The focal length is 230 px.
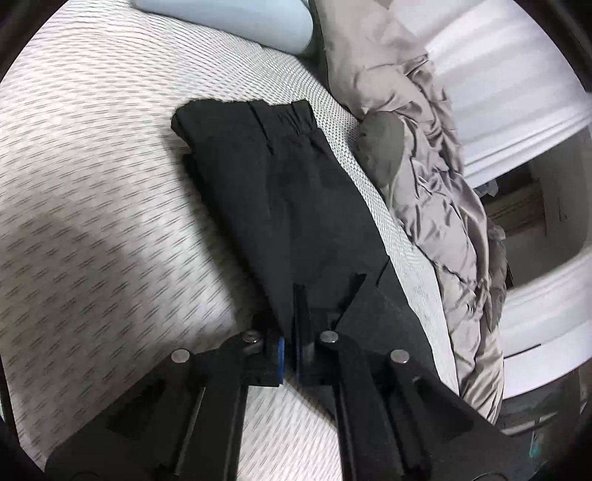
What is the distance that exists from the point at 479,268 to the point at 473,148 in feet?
4.918

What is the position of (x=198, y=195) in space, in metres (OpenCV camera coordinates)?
(-0.058, -0.024, 0.134)

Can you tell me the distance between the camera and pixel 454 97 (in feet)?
4.753

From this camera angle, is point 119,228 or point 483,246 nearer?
point 119,228

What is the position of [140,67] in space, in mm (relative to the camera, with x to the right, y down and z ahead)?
(-125, -138, 119)

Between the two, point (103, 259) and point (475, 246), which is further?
point (475, 246)

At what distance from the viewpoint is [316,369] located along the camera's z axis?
0.070 metres

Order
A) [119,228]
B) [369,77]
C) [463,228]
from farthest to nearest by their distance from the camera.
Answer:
[463,228]
[369,77]
[119,228]

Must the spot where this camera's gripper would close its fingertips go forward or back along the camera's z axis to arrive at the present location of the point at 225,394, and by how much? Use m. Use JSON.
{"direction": "back", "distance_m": 0.079}

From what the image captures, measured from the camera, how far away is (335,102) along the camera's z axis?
0.470 metres

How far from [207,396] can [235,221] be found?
0.091 metres

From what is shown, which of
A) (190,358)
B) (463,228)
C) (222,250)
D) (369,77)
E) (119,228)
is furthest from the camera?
(463,228)

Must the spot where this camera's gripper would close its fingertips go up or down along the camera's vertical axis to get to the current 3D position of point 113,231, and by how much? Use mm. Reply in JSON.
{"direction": "up", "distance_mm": 36}

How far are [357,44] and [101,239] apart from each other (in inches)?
22.58

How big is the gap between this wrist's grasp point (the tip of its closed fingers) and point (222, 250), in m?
0.048

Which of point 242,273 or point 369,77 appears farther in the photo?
point 369,77

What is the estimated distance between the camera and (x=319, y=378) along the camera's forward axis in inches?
2.69

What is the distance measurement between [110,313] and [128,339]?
1.5 cm

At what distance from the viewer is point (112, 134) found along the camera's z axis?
0.317 ft

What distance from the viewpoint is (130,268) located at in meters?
0.090

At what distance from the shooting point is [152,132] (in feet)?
0.394

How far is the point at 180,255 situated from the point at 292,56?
0.506 m

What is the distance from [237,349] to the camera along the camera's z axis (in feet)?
0.243

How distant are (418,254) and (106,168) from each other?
633 millimetres

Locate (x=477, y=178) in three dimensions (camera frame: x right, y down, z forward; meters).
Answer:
(1.708, -0.503, 1.525)

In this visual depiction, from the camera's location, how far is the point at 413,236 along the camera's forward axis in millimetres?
511

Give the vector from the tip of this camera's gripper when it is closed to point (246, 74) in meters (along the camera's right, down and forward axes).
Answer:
(-0.055, -0.237, 0.103)
